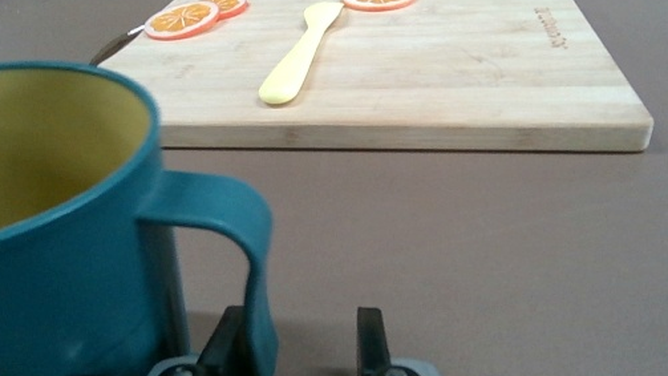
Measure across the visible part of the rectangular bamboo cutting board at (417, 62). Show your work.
Physical span ≈ 32.4 cm
Endpoints: (105, 62), (614, 62)
Span in the image = 614 − 105 = 509 px
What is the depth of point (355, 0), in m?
0.400
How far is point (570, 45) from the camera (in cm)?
31.0
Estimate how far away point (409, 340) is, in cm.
17.3
